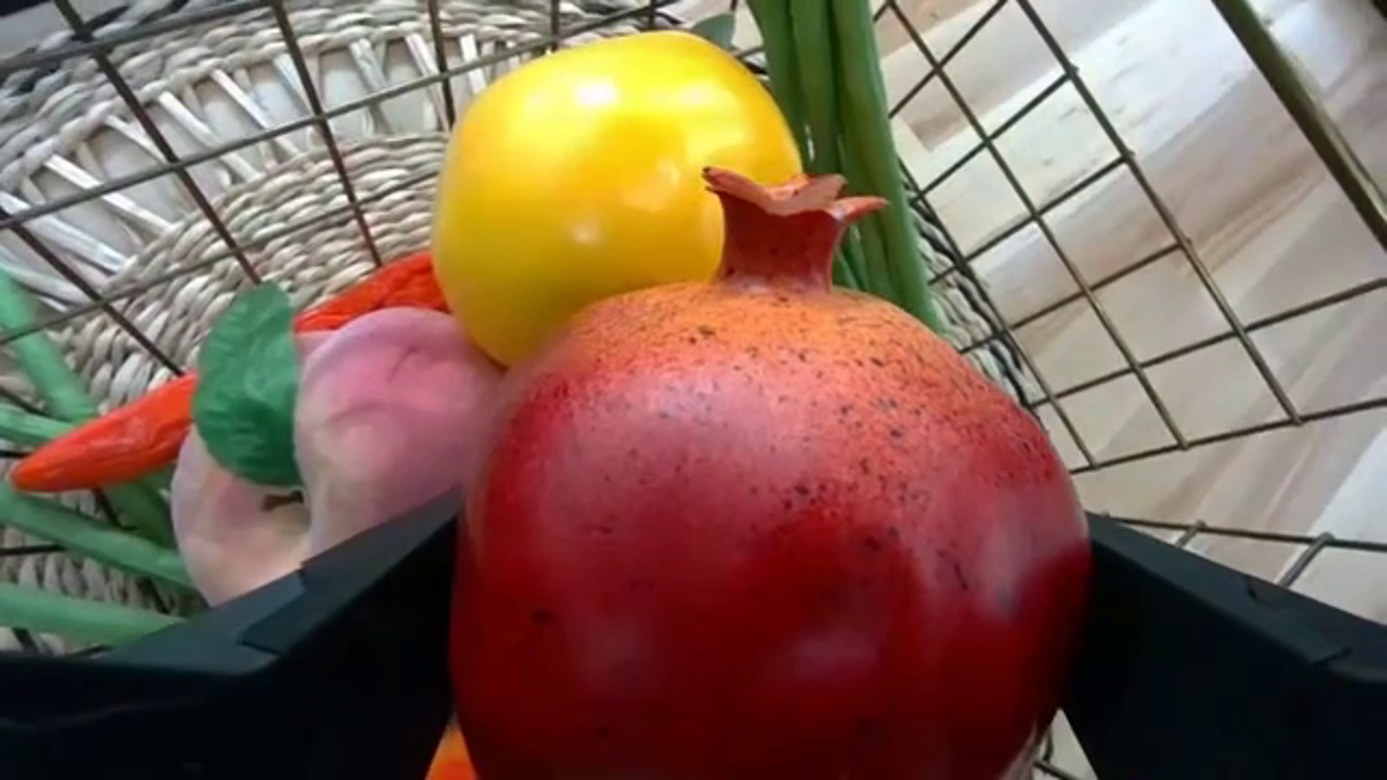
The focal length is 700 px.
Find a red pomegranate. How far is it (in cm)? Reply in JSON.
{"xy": [757, 521], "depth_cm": 6.5}
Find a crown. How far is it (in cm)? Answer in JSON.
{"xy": [783, 217], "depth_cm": 8.5}
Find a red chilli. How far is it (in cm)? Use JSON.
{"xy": [131, 434], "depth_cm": 16.0}
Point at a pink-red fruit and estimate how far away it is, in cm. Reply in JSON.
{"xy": [391, 423], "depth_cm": 12.3}
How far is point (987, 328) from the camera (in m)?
0.267
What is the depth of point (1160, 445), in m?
0.282
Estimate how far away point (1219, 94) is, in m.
0.342
